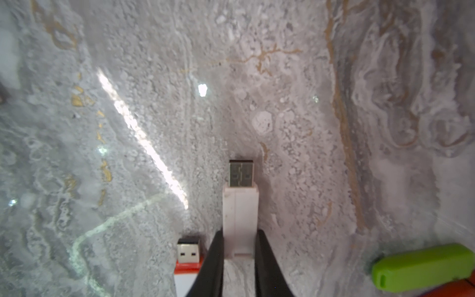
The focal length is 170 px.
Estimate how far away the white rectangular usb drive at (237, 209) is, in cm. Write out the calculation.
Actual size ≈ 1.8 cm
Endpoints: (222, 209), (258, 209)
Size in the image = 258 - 222 = 36 px
Distance = focal length × actual size / size in the image = 170 × 1.8 / 36 = 8.5 cm
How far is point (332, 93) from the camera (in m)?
0.08
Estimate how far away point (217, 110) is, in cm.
7.9
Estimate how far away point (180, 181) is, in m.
0.09
